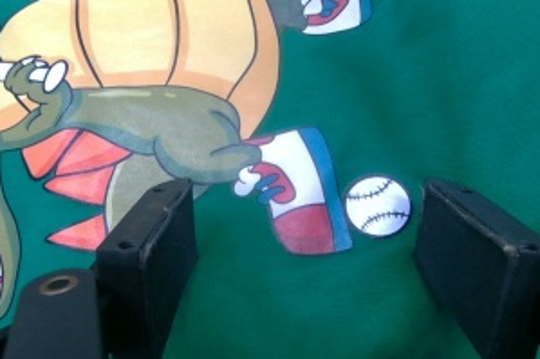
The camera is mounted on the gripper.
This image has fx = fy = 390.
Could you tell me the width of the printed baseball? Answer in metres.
0.019 meters
